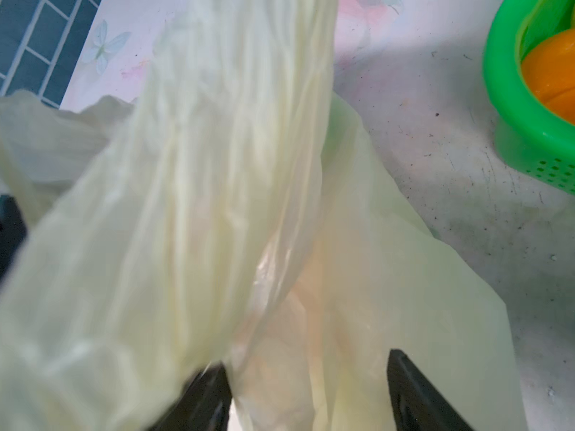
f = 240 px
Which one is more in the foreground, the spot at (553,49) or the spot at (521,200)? The spot at (553,49).
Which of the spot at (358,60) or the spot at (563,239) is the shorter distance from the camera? The spot at (563,239).
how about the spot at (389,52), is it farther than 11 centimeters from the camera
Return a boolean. True
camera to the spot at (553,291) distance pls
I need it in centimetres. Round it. ~16 centimeters.
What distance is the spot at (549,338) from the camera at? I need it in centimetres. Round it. ~16 centimeters.
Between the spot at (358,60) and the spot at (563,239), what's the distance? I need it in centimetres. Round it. ~24 centimeters.
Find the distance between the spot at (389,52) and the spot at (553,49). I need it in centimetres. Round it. ~14 centimeters.
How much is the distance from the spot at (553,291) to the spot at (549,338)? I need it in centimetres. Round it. ~3 centimeters.
